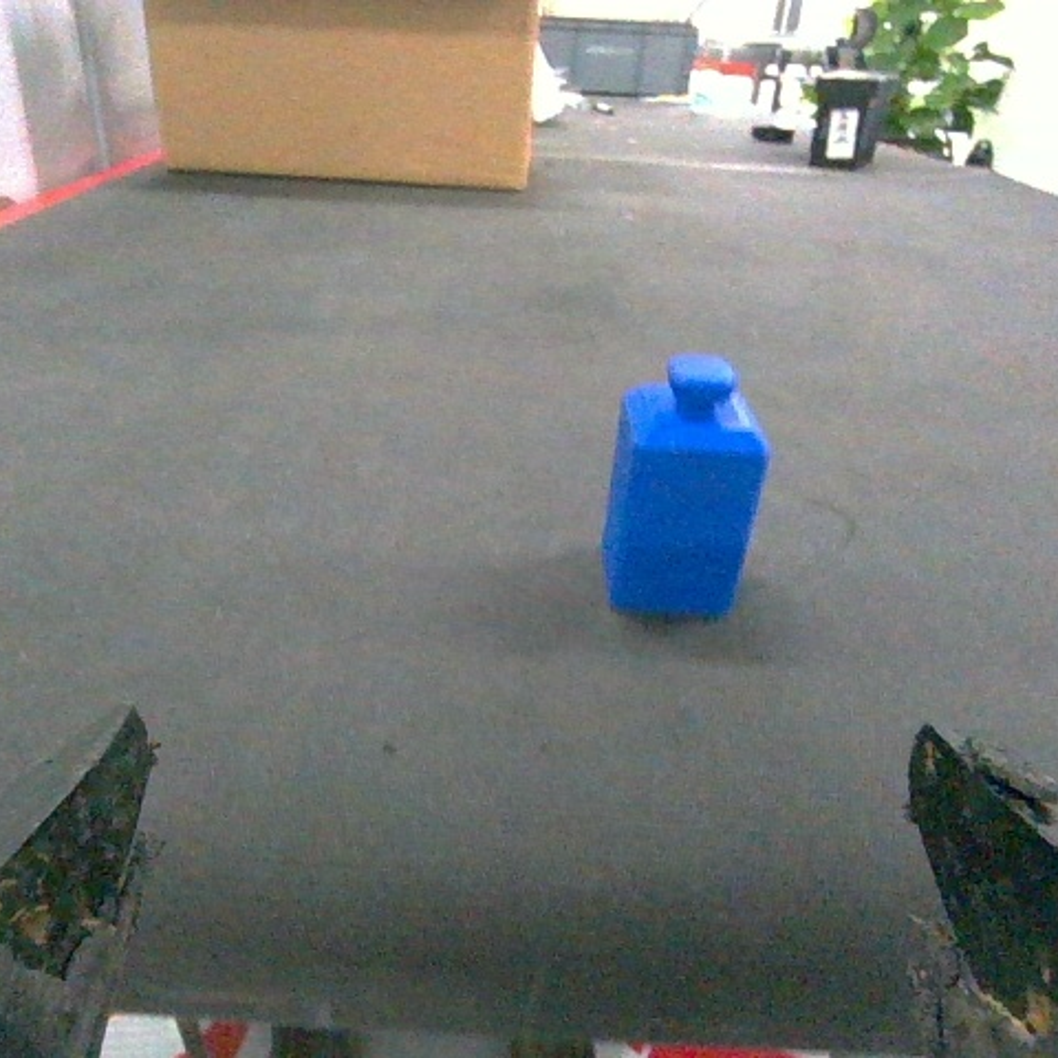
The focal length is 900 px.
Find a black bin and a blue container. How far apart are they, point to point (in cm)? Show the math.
Black bin: at (854, 98), depth ≈ 141.1 cm
Blue container: at (693, 450), depth ≈ 29.7 cm
Difference across the image ≈ 88.2 cm
Depth difference = 141.1 − 29.7 = 111.4 cm
Total distance = √(difference across the image² + depth difference²) = √(88.2² + 111.4²) = 142.1 cm
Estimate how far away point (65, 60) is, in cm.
105.5
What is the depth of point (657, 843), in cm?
25.1
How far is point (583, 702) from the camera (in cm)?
29.4
